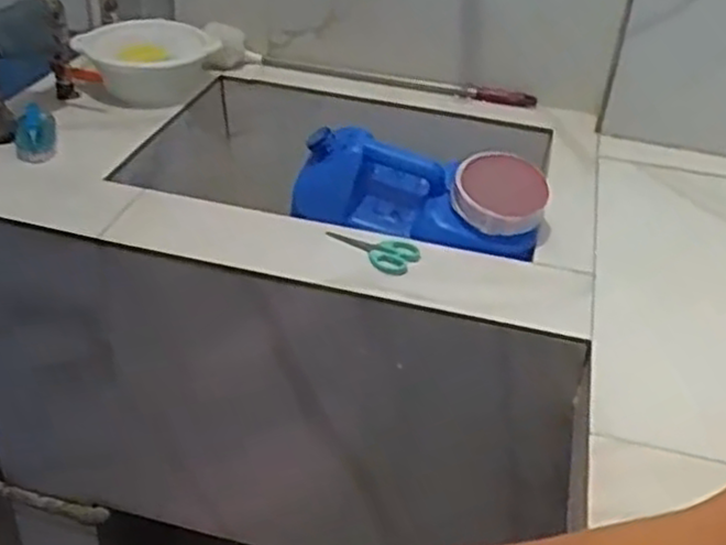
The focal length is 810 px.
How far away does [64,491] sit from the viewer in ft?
4.182

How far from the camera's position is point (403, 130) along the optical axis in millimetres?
1278

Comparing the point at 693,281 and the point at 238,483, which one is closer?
the point at 693,281

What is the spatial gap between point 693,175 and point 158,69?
0.791 metres

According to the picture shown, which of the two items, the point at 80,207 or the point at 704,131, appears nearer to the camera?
the point at 80,207

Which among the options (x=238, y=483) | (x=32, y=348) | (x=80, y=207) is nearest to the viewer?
(x=80, y=207)

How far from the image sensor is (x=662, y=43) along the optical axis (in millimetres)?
1227

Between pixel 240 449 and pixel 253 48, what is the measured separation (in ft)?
2.274

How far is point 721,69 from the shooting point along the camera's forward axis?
122.6cm

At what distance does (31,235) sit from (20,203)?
0.196 feet

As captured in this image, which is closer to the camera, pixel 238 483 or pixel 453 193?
pixel 453 193

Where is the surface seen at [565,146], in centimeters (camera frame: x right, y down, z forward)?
(32.2, -19.9, 128.8)

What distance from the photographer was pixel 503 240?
3.264ft

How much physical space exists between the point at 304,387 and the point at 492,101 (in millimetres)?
600

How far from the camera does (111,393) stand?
3.724 feet

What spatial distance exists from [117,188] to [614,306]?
67.3 cm

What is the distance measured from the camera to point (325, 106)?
132.5cm

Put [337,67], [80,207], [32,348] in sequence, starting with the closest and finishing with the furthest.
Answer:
[80,207] → [32,348] → [337,67]

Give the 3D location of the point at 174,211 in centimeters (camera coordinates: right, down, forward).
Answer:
(-23.9, -7.7, 102.4)

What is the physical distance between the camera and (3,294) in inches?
41.70

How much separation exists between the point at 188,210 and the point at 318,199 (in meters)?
0.167

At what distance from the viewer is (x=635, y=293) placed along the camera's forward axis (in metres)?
1.067

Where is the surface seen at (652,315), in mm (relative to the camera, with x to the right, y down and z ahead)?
(374, 55, 1050)
